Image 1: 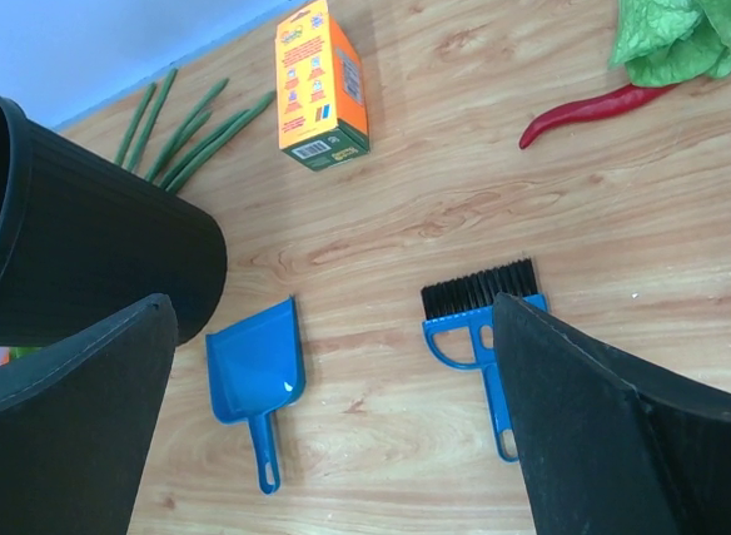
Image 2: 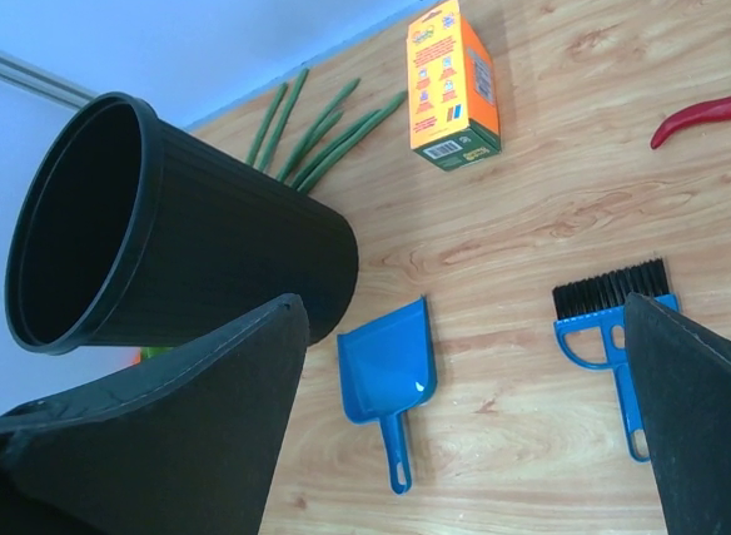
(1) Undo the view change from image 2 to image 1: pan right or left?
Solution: left
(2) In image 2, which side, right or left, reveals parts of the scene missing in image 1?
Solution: left
